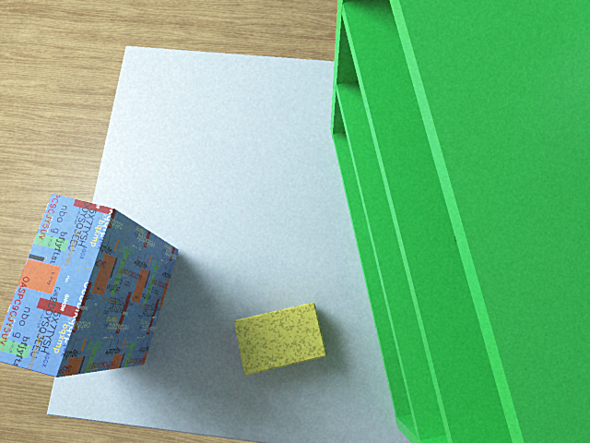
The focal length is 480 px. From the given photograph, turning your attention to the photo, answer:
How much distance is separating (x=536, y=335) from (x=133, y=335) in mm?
477

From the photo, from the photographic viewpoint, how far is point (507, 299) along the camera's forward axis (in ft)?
0.715

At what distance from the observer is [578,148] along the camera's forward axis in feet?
0.765

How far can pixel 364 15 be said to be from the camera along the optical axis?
1.355ft

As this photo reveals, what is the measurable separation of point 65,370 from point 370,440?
370mm

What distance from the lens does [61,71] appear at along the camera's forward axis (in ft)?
4.745

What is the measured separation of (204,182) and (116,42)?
997 millimetres

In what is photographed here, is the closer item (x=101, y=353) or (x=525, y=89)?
(x=525, y=89)

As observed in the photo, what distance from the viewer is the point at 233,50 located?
1437 mm

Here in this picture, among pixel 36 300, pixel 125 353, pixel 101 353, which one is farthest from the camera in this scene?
pixel 125 353

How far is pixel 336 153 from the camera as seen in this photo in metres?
0.682

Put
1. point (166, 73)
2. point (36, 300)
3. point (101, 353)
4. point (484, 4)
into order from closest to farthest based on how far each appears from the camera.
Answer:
point (484, 4) → point (36, 300) → point (101, 353) → point (166, 73)

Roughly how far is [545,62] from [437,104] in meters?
0.060

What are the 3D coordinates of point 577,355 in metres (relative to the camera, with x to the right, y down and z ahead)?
(0.124, 0.059, 0.211)

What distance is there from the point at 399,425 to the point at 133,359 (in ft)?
1.094

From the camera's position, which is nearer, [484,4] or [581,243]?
[581,243]

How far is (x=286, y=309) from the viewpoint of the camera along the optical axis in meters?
0.607

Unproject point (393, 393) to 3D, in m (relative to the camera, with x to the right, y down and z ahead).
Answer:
(0.122, 0.214, 0.599)

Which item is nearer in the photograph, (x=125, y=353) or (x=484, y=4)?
(x=484, y=4)

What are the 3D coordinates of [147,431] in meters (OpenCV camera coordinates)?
(-0.367, 0.520, 1.196)

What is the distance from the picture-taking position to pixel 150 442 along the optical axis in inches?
46.82

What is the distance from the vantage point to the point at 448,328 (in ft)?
1.145

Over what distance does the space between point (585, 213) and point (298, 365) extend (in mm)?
463
